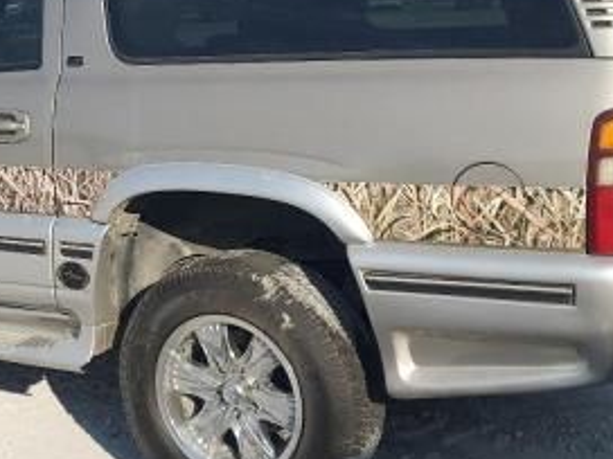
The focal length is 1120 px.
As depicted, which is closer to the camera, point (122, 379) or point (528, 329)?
point (528, 329)

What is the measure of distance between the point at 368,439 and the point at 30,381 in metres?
2.00

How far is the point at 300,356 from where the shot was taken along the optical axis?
11.5 ft

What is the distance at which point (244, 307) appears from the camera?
11.7 ft

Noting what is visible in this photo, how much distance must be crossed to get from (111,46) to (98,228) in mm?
627

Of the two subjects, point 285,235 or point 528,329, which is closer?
point 528,329

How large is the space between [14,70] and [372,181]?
1.44 meters

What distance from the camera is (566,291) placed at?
316 centimetres

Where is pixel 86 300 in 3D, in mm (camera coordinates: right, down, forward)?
(-759, 248, 3835)

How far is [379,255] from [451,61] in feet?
1.94

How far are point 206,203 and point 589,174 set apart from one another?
4.20 feet

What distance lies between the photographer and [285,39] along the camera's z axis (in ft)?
11.4

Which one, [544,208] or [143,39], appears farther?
[143,39]

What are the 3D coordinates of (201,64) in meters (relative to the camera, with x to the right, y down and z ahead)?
(-0.34, -0.53, 3.59)

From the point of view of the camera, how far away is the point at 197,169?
354cm

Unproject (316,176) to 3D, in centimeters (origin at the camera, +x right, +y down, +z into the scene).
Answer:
(3, -16, 340)

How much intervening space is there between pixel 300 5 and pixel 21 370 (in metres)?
2.50

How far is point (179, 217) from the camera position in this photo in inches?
155

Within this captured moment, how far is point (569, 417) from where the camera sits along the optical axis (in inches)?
182

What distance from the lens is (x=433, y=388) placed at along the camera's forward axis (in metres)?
3.38

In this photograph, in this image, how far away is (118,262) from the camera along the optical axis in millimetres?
3861
